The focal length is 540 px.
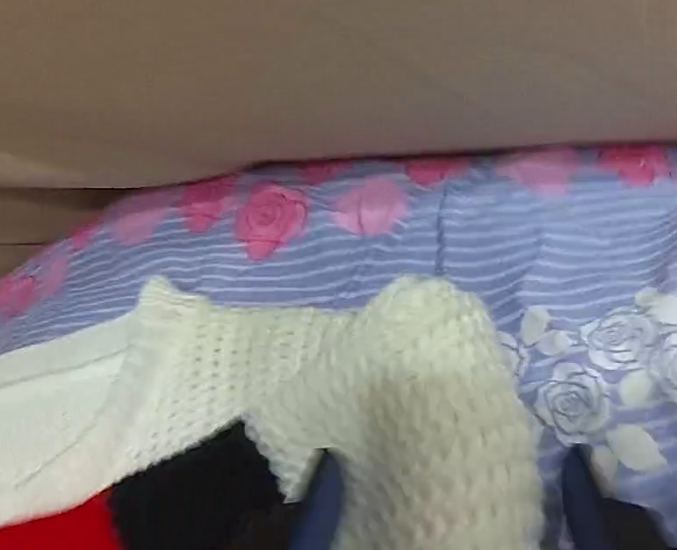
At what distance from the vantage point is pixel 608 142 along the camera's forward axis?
0.603 feet

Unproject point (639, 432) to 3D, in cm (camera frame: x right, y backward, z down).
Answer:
(7.4, -11.5, 3.9)

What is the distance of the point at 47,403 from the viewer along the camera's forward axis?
0.19 meters

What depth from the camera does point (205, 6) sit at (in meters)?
0.15

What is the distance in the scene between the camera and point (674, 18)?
129mm

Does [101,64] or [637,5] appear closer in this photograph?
[637,5]

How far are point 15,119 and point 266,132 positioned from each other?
0.357ft

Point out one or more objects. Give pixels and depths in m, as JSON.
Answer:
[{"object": "sweater", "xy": [28, 423], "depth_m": 0.193}]

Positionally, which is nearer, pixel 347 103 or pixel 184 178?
pixel 347 103

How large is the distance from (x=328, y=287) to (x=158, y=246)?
0.09 metres

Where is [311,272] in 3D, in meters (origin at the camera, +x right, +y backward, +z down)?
(-0.010, -0.200, -0.001)

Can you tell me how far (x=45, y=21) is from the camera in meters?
0.15

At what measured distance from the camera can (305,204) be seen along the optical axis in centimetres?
22.1

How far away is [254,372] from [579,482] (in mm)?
98

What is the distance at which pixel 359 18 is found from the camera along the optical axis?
0.15 m

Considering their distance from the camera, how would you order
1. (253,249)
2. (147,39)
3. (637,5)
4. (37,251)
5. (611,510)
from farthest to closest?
(37,251) → (253,249) → (147,39) → (637,5) → (611,510)

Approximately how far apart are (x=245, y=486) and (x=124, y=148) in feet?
0.47

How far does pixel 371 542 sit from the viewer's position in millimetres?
107
